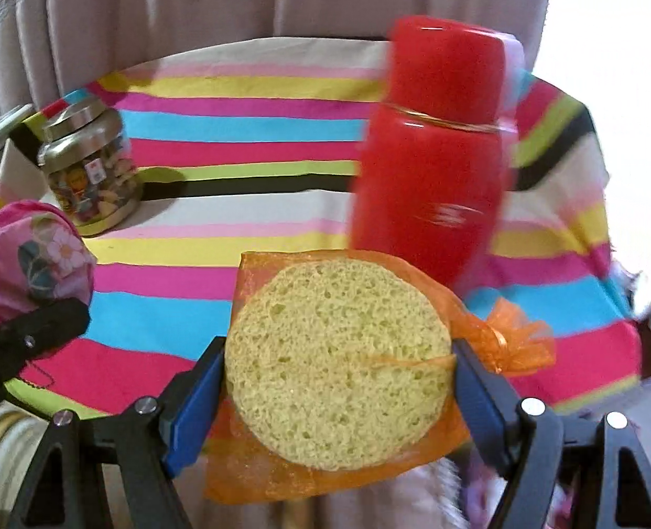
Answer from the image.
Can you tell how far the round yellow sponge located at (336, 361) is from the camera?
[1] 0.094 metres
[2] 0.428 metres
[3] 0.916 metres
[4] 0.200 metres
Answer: 1
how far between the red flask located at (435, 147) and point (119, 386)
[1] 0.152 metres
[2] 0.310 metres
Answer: 2
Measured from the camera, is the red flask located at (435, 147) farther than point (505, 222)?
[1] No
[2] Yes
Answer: 1
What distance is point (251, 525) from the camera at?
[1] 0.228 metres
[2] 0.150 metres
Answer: 2
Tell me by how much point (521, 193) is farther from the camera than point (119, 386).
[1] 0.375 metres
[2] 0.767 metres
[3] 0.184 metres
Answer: 3
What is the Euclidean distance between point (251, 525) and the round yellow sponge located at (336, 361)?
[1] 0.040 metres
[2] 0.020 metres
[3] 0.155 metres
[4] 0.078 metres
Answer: 3
